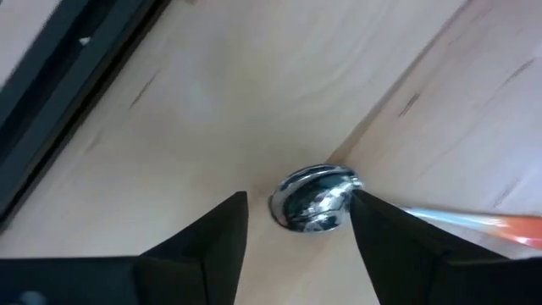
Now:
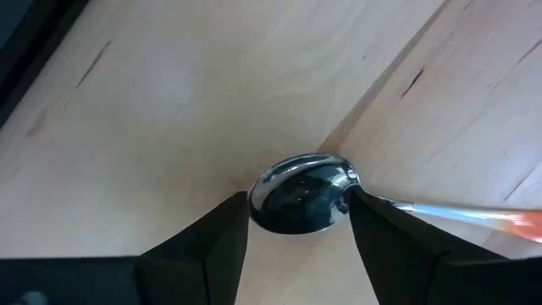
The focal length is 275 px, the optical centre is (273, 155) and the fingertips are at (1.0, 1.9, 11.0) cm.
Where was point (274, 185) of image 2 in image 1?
[290, 192]
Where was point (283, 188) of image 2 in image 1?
[298, 195]
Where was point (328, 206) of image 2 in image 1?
[334, 209]
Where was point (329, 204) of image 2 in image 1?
[336, 208]
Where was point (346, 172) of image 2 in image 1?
[351, 180]
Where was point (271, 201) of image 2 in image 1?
[289, 206]
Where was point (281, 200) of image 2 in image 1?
[296, 205]
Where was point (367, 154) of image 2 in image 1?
[370, 164]
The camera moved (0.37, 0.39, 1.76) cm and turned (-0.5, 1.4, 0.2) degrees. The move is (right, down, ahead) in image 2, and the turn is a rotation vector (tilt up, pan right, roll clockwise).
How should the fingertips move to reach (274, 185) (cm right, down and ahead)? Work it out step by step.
Same point in image 1: (290, 192)
Lens distortion: small
Corrected for the turn = (290, 192) rotated by (0.5, -1.4, -0.2) degrees = (283, 189)
Disparity in x = 283 - 274 = 9 px, too small to triangulate
Depth: about 10.1 cm
Right of the camera = (x - centre x) * depth / focal length = (274 - 273) * 10.1 / 275 = 0.0 cm
Down from the camera = (y - centre y) * depth / focal length = (185 - 155) * 10.1 / 275 = 1.1 cm
Offset = (right, down, depth) - fingertips = (0.0, 1.1, 10.1) - (1.0, 1.9, 11.0) = (-1.0, -0.8, -0.9) cm
If I closed now, would that point be between the fingertips? maybe
